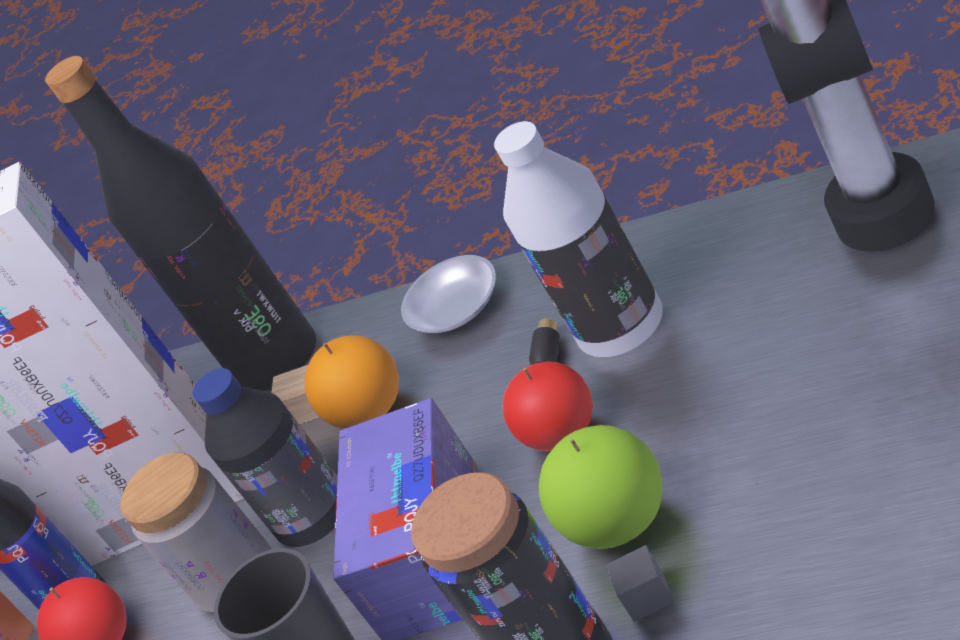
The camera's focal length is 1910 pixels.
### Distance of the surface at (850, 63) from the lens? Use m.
1.20 m

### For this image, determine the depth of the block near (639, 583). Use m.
1.15 m

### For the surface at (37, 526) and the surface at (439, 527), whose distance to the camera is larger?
The surface at (37, 526)

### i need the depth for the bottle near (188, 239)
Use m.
1.39 m

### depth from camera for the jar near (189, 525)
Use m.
1.27 m

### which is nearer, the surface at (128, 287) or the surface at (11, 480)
The surface at (11, 480)

